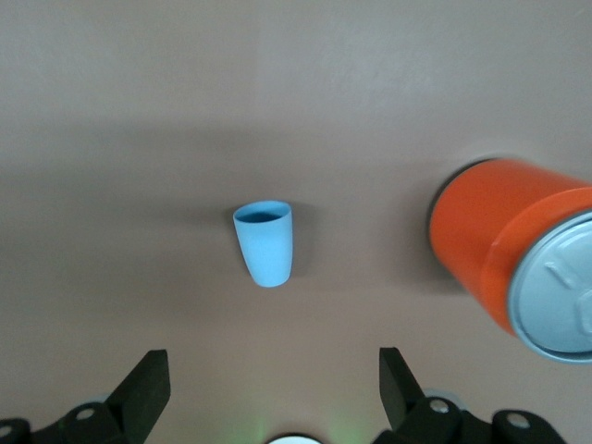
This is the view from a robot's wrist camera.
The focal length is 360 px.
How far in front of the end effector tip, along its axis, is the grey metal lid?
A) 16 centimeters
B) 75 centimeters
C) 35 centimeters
A
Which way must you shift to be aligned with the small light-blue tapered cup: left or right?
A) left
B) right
A
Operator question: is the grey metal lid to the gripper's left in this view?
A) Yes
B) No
B
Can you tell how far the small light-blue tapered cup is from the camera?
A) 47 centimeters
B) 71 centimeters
A
